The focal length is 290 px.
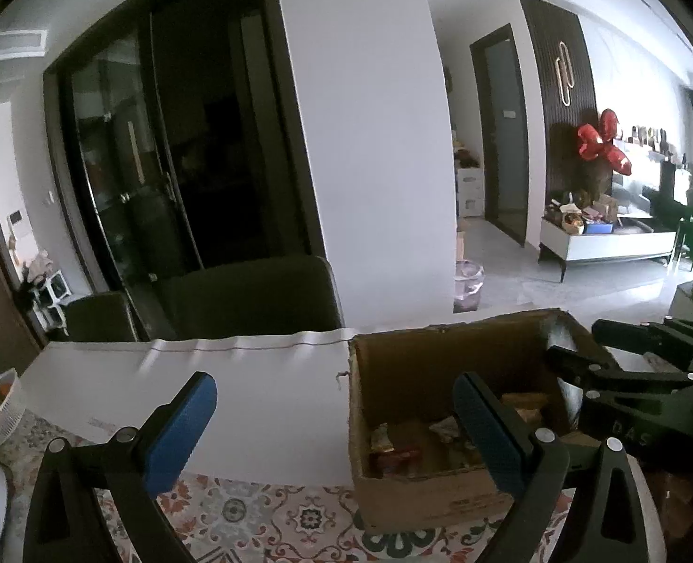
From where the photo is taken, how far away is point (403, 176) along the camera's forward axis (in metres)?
1.117

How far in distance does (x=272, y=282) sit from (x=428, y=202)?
2.802 feet

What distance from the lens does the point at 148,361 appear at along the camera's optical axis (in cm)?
48.6

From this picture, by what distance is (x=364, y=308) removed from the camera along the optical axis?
1418 millimetres

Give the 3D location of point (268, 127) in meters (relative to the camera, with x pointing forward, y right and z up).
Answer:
(1.141, -0.342, 0.699)

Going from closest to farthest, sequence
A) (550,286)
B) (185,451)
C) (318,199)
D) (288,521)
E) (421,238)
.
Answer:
(185,451) → (288,521) → (318,199) → (421,238) → (550,286)

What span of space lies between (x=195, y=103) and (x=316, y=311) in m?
1.251

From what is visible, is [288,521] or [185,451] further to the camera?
[288,521]

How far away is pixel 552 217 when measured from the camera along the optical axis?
69.33 inches

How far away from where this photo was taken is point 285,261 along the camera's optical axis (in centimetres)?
56.8

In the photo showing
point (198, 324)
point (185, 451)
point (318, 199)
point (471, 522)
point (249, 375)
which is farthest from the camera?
point (318, 199)

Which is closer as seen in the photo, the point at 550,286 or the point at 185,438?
the point at 185,438

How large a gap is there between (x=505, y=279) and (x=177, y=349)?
81.35 inches

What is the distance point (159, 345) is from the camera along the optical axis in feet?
1.737

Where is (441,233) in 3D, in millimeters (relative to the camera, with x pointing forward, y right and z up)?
(1239, 426, 215)

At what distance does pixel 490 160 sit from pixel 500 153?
0.595ft

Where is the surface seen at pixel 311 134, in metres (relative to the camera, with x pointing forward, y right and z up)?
(1.028, -0.131, 0.576)

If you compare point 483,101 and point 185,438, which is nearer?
point 185,438

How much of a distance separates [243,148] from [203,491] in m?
1.355

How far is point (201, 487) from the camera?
25.5cm

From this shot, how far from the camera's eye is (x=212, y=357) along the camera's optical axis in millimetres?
484

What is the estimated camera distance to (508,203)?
2.659 m

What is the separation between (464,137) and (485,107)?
639 mm
